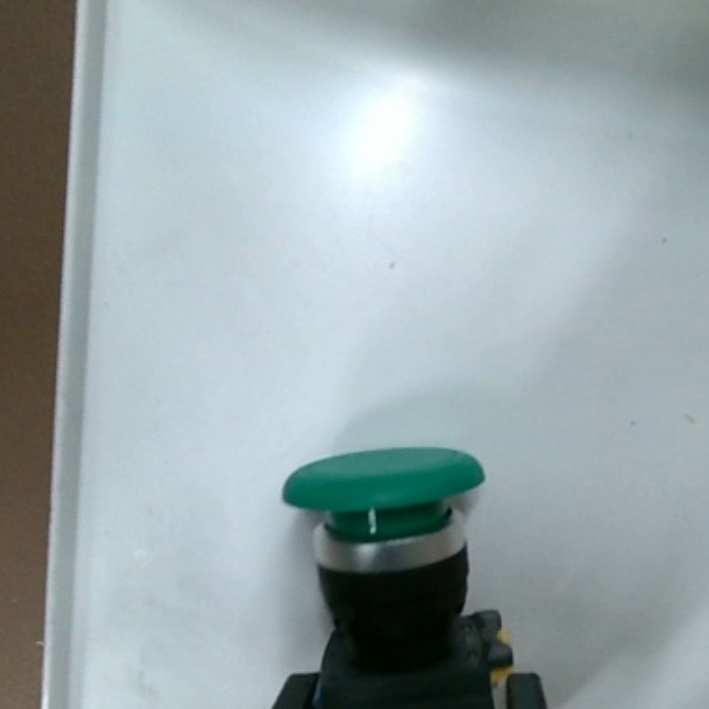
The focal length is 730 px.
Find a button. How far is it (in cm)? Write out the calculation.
Position in the image: (384, 485)
Edge pixels: (289, 503), (475, 486)
Apparent size = √((475 − 289)² + (503 − 486)²) = 187 px
Actual size ≈ 3.8 cm
Distance from the camera = focal length × actual size ÷ apparent size = 730 × 3.8 ÷ 187 = 14.8 cm
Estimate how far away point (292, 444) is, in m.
0.188
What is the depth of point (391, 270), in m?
0.181
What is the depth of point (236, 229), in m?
0.179
